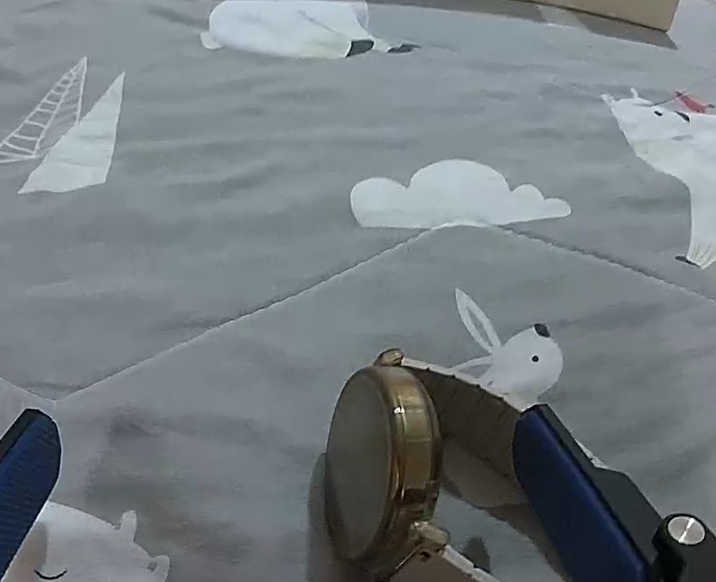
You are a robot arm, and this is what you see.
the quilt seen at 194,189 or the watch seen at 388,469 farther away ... The quilt
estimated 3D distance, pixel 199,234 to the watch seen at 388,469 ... 10.7 centimeters
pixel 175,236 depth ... 17.2 centimeters
